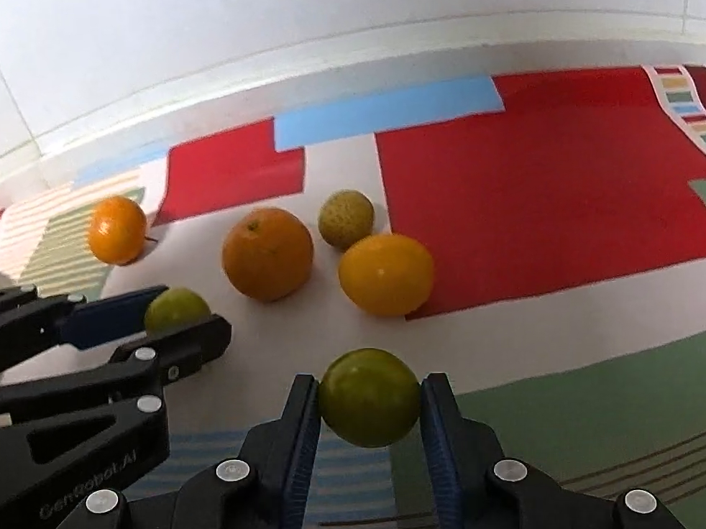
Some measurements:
Input: Tell which is farther away: the orange seen at column 269, row 251 or the green fruit seen at column 369, row 394.
Output: The orange
Input: Jaw opening for the orange seen at column 269, row 251?
Output: 4.1 cm
Input: Give an estimate of the distance between the green fruit seen at column 369, row 394 and the orange seen at column 269, row 251.
Output: 9.3 cm
